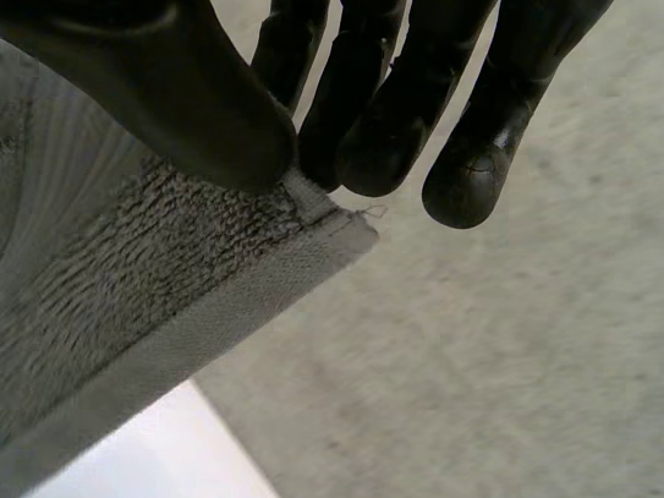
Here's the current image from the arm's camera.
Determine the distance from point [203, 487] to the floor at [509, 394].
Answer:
about 399mm
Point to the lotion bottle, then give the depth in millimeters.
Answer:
not in view
